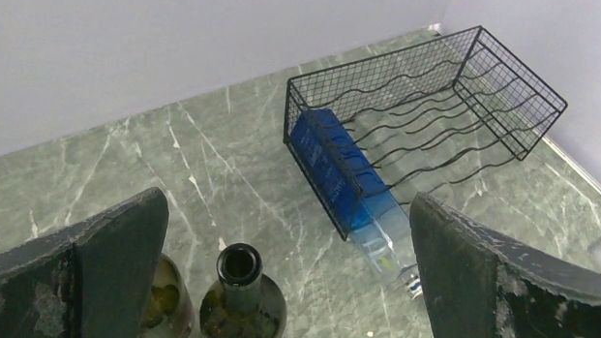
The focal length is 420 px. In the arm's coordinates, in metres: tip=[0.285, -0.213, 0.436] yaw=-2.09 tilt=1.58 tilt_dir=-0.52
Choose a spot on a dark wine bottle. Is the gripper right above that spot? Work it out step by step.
Dark wine bottle: at (244, 301)
Where the gripper would land: below the picture
Gap right in the picture ~ -0.019 m
Gap up in the picture ~ 0.020 m
Picture right, in the arm's axes = (cos(yaw), sin(yaw)) = (cos(-2.09), sin(-2.09)) = (-0.496, -0.868)
Picture up, in the arm's axes = (-sin(yaw), cos(yaw)) = (0.868, -0.496)
Move = gap right * picture right + gap up * picture up = -0.019 * (-0.496, -0.868) + 0.020 * (0.868, -0.496) = (0.027, 0.007) m
New position = tip + move = (0.285, -0.213) + (0.027, 0.007) = (0.312, -0.206) m
Distance to move = sqrt(0.027**2 + 0.007**2) = 0.028 m
Lined up (within 0.02 m)? 0.028 >= 0.02, so no
